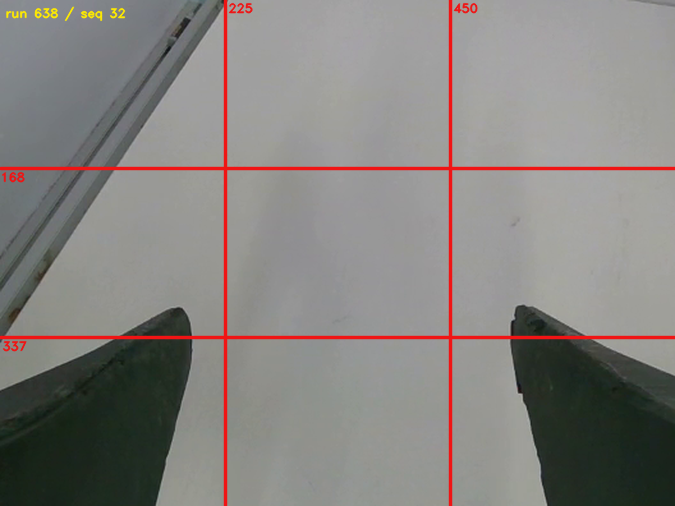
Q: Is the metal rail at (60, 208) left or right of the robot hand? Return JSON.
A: {"estimate": "left"}
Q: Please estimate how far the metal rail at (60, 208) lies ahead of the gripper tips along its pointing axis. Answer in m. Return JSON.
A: {"estimate_m": 0.163}
